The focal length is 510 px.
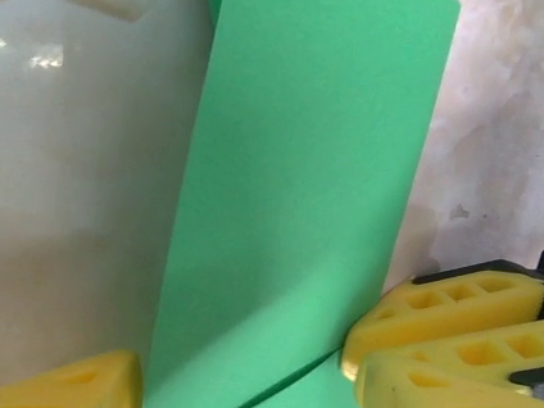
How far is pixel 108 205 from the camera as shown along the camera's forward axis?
9.3 centimetres

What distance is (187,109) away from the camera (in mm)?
98

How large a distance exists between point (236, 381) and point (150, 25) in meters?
0.076

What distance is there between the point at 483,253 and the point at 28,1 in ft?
0.616

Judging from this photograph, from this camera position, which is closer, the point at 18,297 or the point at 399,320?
the point at 18,297

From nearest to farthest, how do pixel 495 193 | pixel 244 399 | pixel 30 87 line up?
pixel 30 87
pixel 244 399
pixel 495 193

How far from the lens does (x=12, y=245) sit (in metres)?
0.083

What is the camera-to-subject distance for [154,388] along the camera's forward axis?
0.096 meters

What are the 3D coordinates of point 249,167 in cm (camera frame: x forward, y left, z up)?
(9.6, 0.4, 0.7)

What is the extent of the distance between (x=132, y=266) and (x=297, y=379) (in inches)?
2.05

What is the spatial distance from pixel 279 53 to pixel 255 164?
0.021m

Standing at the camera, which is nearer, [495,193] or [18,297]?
[18,297]

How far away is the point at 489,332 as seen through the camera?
119 millimetres

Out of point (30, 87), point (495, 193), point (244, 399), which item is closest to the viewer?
point (30, 87)

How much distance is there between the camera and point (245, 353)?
0.110 meters

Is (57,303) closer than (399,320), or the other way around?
(57,303)

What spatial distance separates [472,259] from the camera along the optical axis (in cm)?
20.3

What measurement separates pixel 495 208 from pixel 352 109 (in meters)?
0.120

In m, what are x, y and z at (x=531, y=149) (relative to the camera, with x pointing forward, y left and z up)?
(0.210, -0.106, 0.022)

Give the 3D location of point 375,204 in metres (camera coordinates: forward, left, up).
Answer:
(0.126, -0.025, 0.000)

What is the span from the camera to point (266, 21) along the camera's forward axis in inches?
3.50

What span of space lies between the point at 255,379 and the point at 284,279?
0.024m

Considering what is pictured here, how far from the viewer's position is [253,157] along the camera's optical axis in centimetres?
9.6
